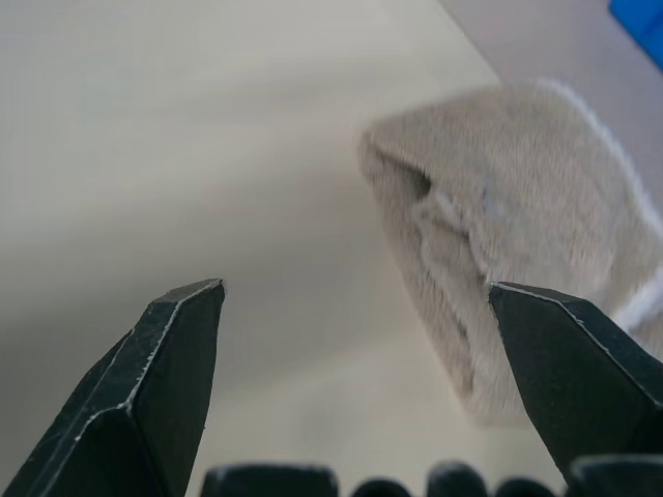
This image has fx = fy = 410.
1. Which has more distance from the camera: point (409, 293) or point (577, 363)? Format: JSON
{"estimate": "point (409, 293)"}
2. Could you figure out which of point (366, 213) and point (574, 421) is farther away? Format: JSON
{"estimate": "point (366, 213)"}
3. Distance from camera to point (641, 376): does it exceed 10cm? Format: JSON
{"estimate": false}
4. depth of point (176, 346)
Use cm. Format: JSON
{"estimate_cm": 6.9}
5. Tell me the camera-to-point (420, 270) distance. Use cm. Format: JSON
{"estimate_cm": 19.6}
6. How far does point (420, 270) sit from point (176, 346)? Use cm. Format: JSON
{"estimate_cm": 14.5}
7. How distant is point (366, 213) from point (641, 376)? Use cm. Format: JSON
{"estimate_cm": 15.3}
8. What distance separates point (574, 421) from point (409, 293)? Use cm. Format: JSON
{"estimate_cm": 12.2}
